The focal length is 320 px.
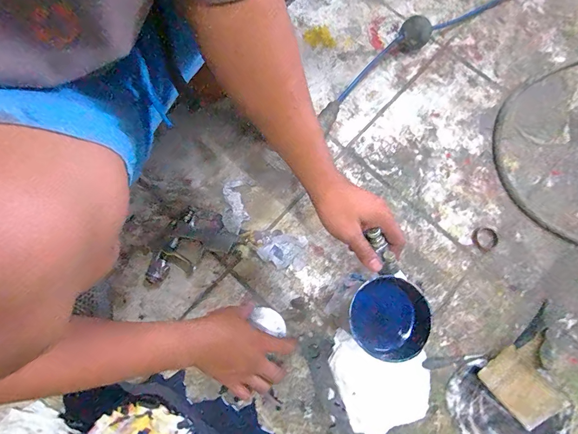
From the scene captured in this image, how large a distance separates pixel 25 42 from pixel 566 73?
0.835m

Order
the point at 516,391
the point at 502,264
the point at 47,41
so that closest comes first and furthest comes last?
the point at 47,41, the point at 516,391, the point at 502,264

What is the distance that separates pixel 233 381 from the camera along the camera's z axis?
520mm

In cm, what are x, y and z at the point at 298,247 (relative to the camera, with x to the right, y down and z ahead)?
(1.6, 5.0, 53.9)

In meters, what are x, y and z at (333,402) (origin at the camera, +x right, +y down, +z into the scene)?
(0.068, 0.286, 0.496)

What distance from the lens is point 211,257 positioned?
543 millimetres

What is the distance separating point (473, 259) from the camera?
21.50 inches

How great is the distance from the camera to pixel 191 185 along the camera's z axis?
578mm

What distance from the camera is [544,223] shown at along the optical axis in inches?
22.11

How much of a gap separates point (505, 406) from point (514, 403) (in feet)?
0.041

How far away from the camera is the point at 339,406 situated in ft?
1.608

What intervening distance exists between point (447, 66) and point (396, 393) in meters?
0.606

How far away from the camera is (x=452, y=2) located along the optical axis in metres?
0.651

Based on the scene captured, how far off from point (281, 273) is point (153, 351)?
0.794 ft

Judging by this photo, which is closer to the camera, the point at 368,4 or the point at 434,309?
the point at 434,309

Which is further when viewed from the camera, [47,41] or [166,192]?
[166,192]

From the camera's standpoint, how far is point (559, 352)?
506mm

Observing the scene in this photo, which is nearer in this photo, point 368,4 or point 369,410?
point 369,410

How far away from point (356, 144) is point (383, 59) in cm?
19.0

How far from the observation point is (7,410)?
0.489m

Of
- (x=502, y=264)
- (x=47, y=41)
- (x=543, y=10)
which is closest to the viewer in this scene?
(x=47, y=41)

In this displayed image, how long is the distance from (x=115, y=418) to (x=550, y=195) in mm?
815

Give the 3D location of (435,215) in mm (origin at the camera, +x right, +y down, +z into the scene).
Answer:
(259, -2, 567)
